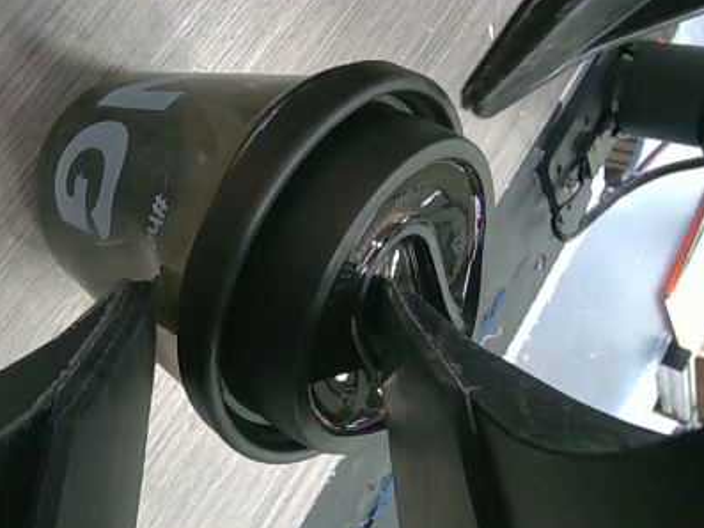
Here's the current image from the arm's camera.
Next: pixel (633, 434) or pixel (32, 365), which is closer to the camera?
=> I'd say pixel (633, 434).
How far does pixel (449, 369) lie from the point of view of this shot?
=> It's about 97 millimetres away.
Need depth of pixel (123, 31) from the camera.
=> Maybe 193 millimetres.
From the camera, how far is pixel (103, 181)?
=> The depth is 154 millimetres.
